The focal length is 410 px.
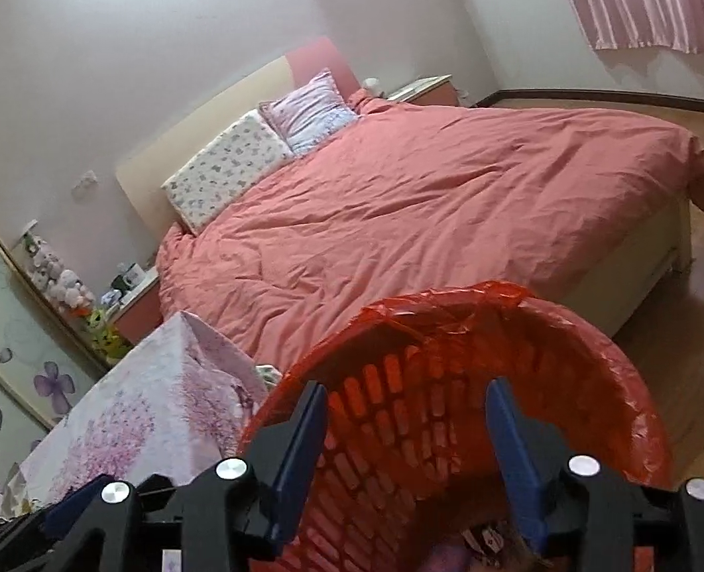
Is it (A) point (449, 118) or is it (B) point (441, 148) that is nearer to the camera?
(B) point (441, 148)

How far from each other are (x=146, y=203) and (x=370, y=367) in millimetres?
2139

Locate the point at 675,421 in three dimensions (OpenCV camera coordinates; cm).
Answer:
(70.2, 30.5, 65.7)

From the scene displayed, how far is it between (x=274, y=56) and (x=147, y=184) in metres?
1.021

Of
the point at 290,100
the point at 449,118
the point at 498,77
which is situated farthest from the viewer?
the point at 498,77

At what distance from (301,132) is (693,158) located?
6.001 ft

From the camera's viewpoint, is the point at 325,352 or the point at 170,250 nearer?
the point at 325,352

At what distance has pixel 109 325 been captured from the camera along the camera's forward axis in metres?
2.012

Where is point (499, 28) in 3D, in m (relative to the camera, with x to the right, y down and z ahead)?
(0.958, -1.804, 2.305)

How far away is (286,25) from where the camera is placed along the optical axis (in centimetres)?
206.4

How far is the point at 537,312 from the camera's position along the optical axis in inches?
8.92

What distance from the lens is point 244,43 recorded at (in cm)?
202.0

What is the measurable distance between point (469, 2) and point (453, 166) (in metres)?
2.203

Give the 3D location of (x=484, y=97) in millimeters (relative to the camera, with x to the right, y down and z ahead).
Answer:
(945, -1413, 2707)

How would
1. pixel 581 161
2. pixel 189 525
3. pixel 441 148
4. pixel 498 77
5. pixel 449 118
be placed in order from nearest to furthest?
pixel 189 525, pixel 581 161, pixel 441 148, pixel 449 118, pixel 498 77

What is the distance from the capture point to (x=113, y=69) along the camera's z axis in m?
1.780

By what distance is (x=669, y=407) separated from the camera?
2.255ft

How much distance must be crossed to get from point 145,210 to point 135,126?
48.2cm

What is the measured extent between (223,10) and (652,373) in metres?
2.599

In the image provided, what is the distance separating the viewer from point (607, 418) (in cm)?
18.2

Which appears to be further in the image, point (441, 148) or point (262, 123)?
point (262, 123)

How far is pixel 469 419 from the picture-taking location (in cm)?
34.4

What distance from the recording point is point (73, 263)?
202.6 cm
